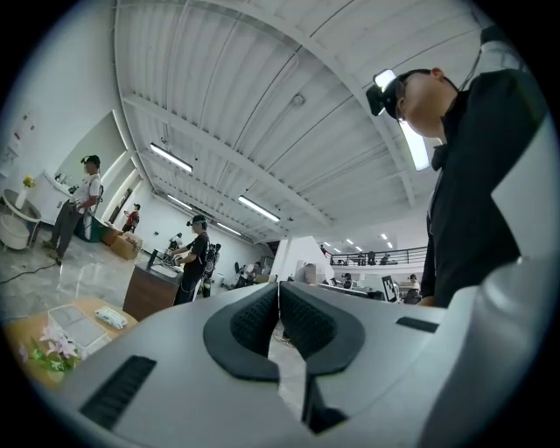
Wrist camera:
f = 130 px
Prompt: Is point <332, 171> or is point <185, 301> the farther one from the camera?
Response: The farther one is point <332, 171>.

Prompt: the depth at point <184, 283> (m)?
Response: Roughly 1.38m.

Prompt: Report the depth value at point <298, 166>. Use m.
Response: About 2.19m from the camera.

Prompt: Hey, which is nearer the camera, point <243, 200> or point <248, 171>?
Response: Point <248, 171>, it seems.

